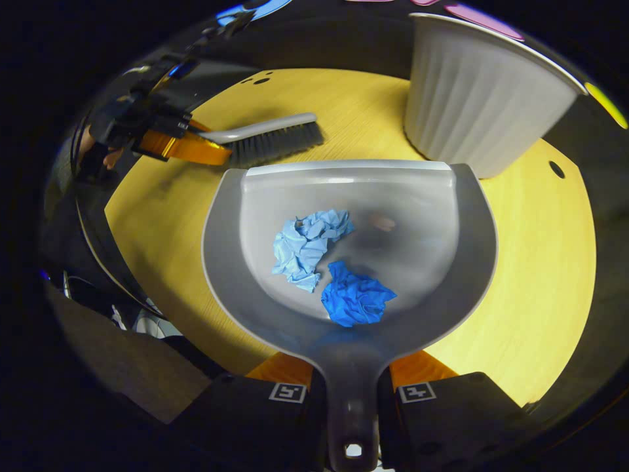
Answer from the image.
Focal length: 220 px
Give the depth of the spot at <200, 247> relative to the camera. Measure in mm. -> 268 mm.
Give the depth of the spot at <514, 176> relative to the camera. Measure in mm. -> 215 mm.
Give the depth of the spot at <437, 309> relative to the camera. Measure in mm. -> 116 mm.
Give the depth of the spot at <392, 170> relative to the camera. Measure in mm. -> 161 mm.
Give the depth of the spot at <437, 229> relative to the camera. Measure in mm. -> 150 mm.
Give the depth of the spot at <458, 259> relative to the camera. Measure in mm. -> 133 mm.
